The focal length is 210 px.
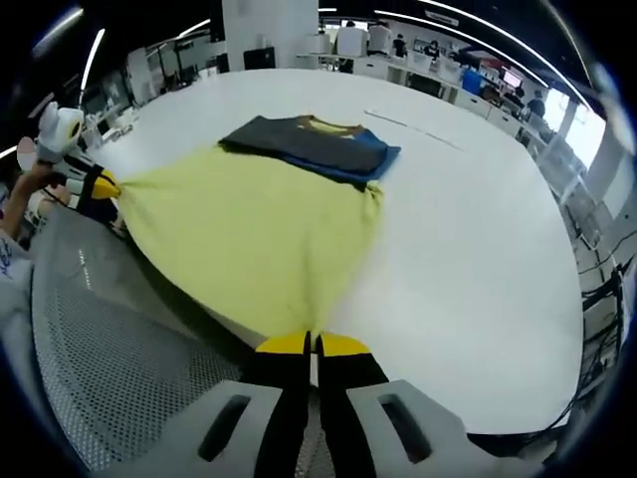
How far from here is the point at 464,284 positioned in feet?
0.67

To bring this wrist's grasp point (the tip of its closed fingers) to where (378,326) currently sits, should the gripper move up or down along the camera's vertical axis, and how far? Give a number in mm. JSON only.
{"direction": "down", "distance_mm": 28}

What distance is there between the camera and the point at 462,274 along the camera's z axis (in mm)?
213

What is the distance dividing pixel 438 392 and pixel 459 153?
49.7 centimetres

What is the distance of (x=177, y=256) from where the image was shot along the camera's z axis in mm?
210

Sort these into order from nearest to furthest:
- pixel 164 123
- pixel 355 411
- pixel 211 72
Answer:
pixel 355 411
pixel 164 123
pixel 211 72

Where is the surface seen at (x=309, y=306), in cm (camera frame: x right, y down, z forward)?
(-0.5, 6.1, 18.8)

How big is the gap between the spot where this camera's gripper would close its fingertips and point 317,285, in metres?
0.08

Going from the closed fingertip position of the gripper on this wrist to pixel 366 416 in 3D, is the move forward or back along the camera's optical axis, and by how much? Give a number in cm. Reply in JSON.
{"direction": "back", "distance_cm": 8.3}

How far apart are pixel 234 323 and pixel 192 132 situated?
0.52 metres

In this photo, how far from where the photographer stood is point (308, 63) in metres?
2.15

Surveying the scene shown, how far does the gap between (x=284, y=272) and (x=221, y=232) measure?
9.7cm

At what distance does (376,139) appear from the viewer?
38.4cm

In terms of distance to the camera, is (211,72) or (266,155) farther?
(211,72)

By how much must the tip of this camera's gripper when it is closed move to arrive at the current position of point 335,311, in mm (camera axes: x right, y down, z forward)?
(9, 13, 66)

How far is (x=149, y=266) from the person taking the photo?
21.9 cm

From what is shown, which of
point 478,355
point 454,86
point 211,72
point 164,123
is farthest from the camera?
point 454,86

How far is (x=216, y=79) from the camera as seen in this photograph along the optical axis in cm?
100.6

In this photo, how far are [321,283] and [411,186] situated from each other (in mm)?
220

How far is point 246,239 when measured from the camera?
9.21 inches

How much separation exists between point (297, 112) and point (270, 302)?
1.621ft

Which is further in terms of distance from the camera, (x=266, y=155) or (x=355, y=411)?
(x=266, y=155)

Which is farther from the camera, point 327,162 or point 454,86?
point 454,86

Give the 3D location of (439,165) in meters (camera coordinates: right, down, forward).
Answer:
(0.249, -0.148, 0.349)

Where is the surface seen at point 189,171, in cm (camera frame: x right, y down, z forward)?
(-22.7, -12.4, 32.1)

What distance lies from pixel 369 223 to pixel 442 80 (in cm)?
237.4

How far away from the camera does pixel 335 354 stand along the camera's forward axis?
0.09 m
